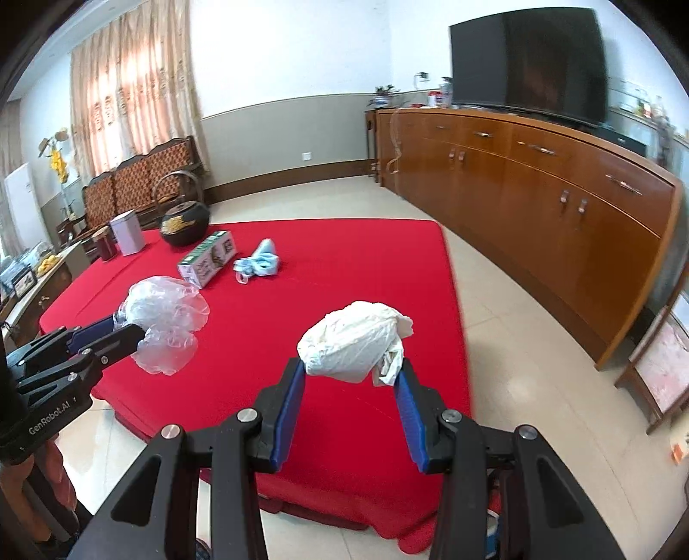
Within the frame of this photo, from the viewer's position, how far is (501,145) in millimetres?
904

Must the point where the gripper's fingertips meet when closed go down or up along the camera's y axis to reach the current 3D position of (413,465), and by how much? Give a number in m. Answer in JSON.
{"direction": "down", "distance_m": 0.101}

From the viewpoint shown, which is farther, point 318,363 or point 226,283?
point 226,283

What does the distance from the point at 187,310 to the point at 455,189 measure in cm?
154.2

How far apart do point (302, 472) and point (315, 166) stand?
9.419 ft

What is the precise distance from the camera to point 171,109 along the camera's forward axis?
5.602ft

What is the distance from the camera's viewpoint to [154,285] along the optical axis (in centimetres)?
14.3

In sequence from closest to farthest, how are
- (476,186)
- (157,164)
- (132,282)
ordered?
(132,282) → (476,186) → (157,164)

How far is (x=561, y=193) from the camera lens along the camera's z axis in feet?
2.269

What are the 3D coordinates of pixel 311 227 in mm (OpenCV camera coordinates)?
(-79, -157, 574)

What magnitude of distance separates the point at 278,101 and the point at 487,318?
2.635 metres

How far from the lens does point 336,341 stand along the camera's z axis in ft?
0.350

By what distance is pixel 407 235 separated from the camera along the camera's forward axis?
1.642 ft

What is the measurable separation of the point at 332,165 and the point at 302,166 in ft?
1.044

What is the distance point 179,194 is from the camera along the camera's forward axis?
1834 mm

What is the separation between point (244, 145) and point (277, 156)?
0.379 m

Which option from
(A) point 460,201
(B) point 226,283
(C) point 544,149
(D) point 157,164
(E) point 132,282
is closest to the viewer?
(B) point 226,283

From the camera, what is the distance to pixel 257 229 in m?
0.600

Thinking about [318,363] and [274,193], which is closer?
[318,363]

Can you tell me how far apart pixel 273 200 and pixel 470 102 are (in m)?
1.864

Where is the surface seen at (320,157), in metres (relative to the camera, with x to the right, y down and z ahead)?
(-0.281, -1.504, 2.537)

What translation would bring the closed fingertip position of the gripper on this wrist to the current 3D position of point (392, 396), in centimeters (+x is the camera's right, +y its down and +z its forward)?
(4.2, 5.8, 10.8)

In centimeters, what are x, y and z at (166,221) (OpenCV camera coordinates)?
(-45.2, -19.1, 53.0)

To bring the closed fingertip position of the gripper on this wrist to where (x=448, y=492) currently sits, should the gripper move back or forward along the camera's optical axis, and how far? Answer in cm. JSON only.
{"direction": "back", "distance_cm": 8.2}

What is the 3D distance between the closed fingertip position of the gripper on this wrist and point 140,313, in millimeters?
135

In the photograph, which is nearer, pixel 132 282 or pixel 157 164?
pixel 132 282

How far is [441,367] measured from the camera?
10.16 inches
